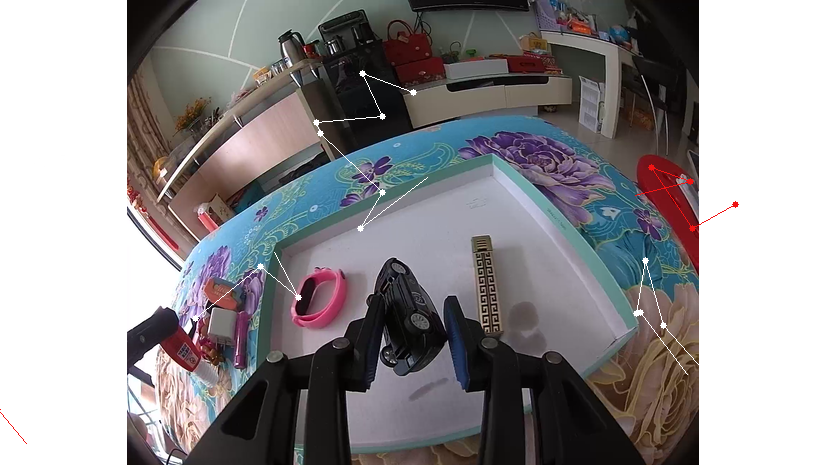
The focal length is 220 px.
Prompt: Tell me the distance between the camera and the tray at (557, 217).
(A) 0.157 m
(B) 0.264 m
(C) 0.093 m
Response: (A) 0.157 m

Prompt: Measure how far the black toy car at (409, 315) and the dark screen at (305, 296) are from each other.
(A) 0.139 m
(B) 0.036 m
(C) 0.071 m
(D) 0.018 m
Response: (A) 0.139 m

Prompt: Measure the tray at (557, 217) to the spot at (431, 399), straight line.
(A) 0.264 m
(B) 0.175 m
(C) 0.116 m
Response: (B) 0.175 m

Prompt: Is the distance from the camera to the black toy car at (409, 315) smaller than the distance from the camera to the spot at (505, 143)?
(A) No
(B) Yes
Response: (B) Yes

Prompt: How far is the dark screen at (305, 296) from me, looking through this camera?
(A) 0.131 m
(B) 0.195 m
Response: (B) 0.195 m

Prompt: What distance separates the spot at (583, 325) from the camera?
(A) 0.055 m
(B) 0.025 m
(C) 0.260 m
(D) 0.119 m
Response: (D) 0.119 m

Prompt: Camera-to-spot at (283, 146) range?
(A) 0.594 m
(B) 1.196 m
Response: (B) 1.196 m

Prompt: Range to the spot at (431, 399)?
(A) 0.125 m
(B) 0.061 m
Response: (A) 0.125 m

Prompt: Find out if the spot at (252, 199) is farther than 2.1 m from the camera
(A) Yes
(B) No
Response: (B) No

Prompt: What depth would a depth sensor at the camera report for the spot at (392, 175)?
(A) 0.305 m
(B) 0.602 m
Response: (A) 0.305 m

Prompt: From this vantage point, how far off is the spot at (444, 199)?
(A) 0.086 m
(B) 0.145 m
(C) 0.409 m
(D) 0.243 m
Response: (D) 0.243 m

